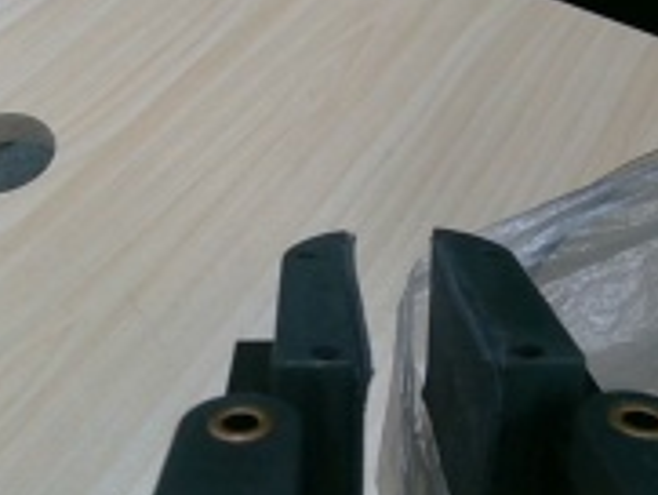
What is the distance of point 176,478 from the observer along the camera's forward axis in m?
0.063

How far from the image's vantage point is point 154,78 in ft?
1.268

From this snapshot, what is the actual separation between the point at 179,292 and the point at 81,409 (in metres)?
0.058

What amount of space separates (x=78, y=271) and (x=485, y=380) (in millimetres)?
263

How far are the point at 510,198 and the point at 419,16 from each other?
133 mm

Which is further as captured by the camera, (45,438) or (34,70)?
(34,70)

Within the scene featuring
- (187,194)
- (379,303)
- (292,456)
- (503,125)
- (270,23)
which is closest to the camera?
(292,456)

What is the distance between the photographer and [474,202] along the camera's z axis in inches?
13.55

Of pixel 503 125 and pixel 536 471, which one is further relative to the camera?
pixel 503 125

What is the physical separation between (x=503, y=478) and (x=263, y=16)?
1.237ft

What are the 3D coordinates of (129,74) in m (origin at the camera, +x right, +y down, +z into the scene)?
(-0.098, -0.085, 0.388)

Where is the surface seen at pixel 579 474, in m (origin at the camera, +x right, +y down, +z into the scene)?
(0.021, 0.019, 0.067)

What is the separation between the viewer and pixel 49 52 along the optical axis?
1.299ft

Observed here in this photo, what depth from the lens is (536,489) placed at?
77 mm

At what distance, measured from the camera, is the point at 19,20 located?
0.412m

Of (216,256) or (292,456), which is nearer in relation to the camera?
(292,456)

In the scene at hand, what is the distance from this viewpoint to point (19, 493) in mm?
259

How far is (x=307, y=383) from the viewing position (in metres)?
0.076

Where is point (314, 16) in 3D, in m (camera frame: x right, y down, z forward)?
(-0.008, -0.124, 0.422)

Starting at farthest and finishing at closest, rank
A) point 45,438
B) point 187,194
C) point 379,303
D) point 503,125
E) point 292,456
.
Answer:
point 503,125
point 187,194
point 379,303
point 45,438
point 292,456

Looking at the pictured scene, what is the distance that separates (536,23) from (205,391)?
272 millimetres

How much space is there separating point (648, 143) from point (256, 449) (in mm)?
350

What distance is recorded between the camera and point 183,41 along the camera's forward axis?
0.404m
